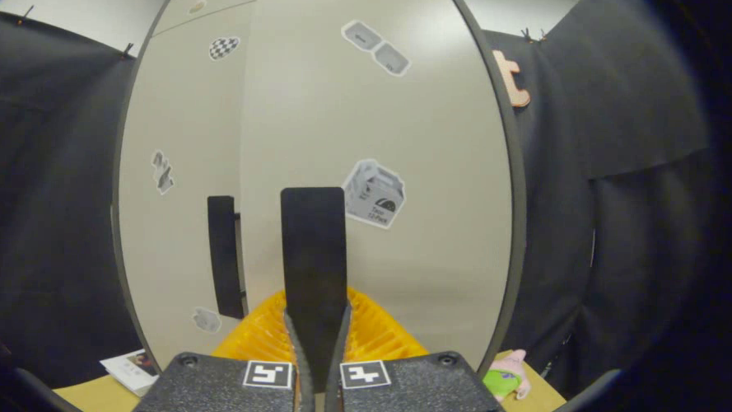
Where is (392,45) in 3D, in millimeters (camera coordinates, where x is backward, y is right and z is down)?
(-176, 28, -144)

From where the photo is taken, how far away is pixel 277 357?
0.259ft

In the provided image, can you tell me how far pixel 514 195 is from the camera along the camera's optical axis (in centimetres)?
18.2

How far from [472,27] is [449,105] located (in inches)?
4.62

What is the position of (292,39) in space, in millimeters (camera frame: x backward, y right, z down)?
(-168, -53, -153)

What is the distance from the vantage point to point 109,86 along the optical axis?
1.423 feet

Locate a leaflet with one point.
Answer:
(133,369)

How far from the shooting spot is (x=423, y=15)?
7.04 inches

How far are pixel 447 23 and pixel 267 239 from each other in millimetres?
263

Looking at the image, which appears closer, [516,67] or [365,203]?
[365,203]

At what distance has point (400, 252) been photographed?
17.5 centimetres

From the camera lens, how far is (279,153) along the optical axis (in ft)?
0.549

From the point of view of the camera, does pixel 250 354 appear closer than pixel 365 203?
Yes

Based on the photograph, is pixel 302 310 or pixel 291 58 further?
pixel 291 58

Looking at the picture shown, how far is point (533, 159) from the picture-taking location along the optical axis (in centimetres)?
75.9

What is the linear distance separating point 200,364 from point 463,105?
8.88 inches

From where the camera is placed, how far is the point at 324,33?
17.1cm

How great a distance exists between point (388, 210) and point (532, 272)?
86.2 cm
